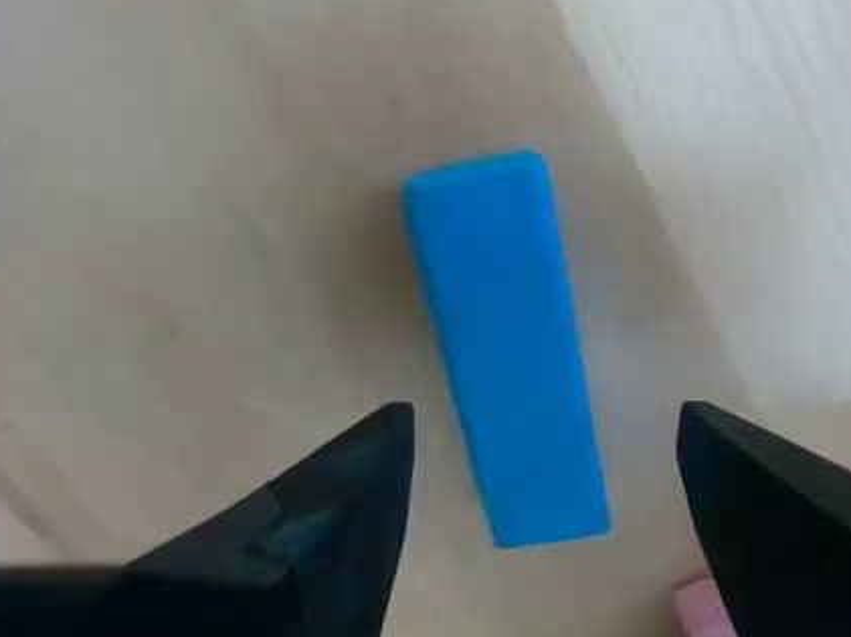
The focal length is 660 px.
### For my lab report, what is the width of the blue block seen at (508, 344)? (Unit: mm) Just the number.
24

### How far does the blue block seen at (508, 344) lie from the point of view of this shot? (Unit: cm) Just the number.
11.5

